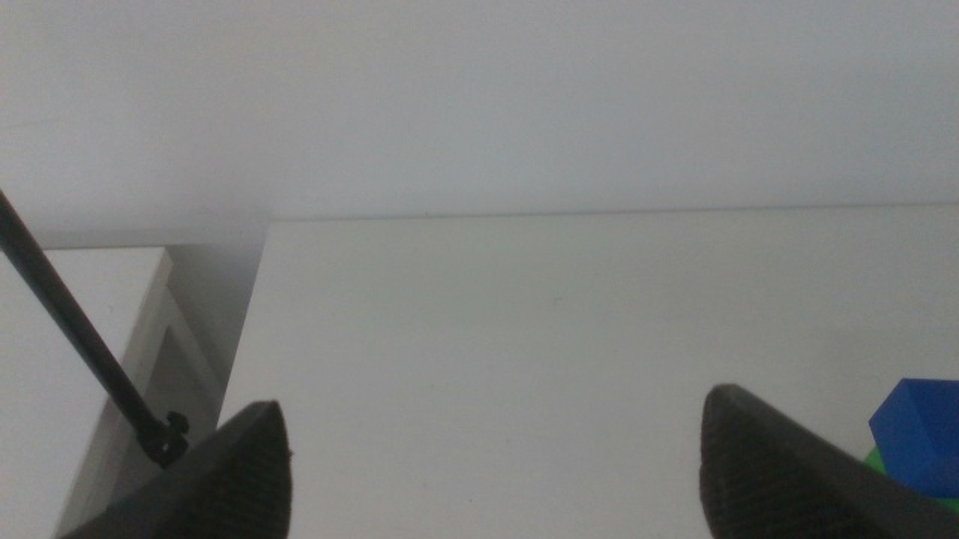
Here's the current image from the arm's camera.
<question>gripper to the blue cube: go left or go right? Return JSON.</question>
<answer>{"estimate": "right"}</answer>
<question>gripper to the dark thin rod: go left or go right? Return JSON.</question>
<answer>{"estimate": "left"}</answer>
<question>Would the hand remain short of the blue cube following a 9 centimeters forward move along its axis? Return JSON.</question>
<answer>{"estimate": true}</answer>
